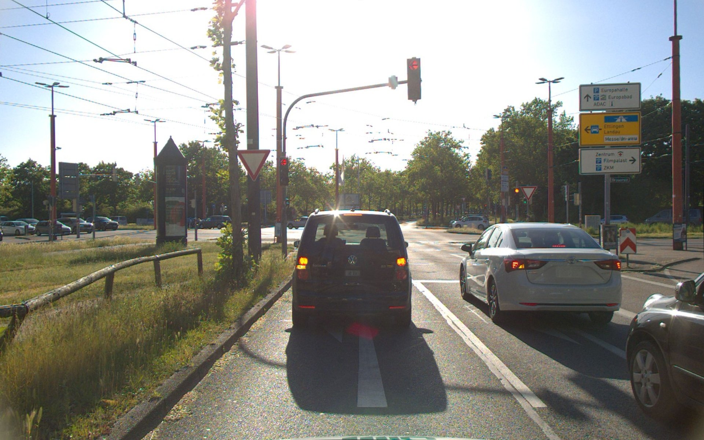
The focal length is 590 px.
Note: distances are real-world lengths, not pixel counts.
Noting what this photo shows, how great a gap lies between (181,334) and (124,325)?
0.68m

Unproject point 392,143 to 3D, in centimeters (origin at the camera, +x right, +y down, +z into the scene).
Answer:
(216, -427, 3642)

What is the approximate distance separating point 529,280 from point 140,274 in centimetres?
1073

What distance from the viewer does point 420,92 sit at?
16.9 m

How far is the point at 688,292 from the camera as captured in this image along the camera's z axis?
13.3ft

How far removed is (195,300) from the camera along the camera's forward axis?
9.04 meters

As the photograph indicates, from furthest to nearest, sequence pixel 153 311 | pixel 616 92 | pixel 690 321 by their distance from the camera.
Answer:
pixel 616 92, pixel 153 311, pixel 690 321

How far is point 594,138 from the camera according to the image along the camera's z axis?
883 inches

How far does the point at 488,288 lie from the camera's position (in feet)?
31.1

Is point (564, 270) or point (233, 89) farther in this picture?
point (233, 89)

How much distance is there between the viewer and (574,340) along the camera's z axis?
7508mm

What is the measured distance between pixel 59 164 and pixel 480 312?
2034 inches

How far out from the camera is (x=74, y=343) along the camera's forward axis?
5602mm

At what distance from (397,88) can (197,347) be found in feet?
39.8

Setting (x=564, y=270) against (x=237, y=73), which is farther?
(x=237, y=73)

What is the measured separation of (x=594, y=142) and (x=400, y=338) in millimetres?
17428

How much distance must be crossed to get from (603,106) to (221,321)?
19005 mm

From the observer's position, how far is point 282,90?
132ft

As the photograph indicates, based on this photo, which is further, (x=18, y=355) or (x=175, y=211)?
(x=175, y=211)

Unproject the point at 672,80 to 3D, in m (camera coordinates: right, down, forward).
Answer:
(15.74, -6.48, 29.58)

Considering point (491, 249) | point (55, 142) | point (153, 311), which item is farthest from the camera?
point (55, 142)

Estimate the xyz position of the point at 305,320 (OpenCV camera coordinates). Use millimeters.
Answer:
(-734, 1404, 8373)

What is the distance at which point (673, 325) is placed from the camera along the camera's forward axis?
4.53 meters
